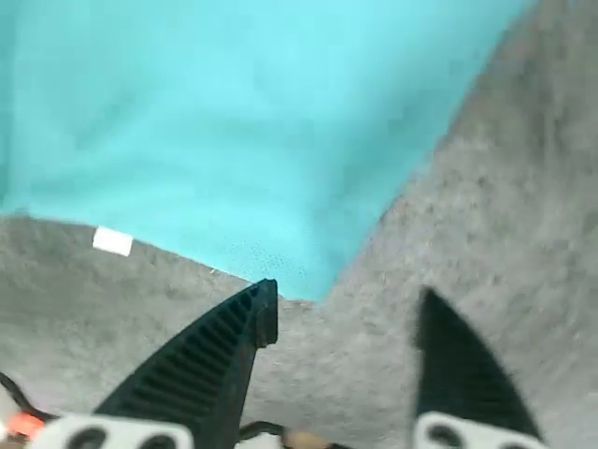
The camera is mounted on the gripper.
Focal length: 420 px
[request] Give me the depth of the point at (295, 14).
[reply] 14.3 centimeters
[request] i need the depth for the point at (384, 166)
[reply] 17.1 centimeters
[request] Say the depth of the point at (552, 356).
[reply] 22.7 centimeters
[request] Range to the point at (404, 376)?
[reply] 23.8 centimeters
[request] The point at (305, 251) or the point at (576, 393), farther from camera?
[reply] the point at (576, 393)
[request] Estimate the camera's range to the point at (340, 165).
[reply] 17.1 centimeters
